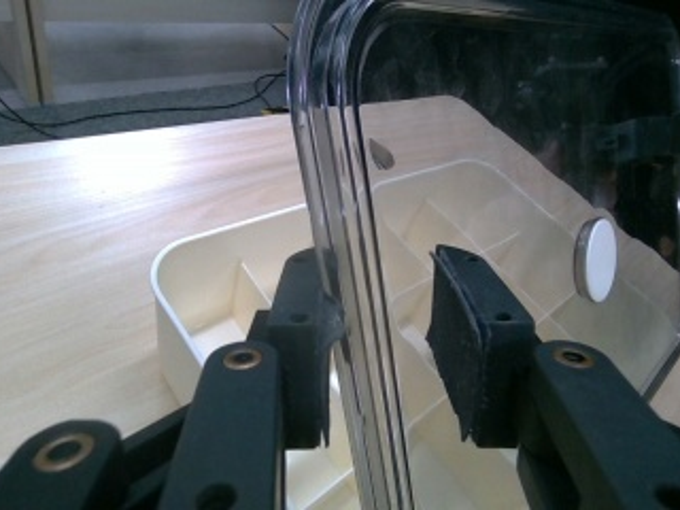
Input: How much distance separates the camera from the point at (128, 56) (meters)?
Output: 1.594 meters
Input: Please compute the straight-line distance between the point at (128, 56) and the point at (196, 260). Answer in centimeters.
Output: 166.0 centimeters
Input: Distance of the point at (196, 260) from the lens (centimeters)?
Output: 24.0 centimeters
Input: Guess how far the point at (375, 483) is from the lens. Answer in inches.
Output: 3.7 inches
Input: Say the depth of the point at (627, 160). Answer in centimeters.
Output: 26.9 centimeters
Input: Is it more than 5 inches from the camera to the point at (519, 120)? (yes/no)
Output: Yes
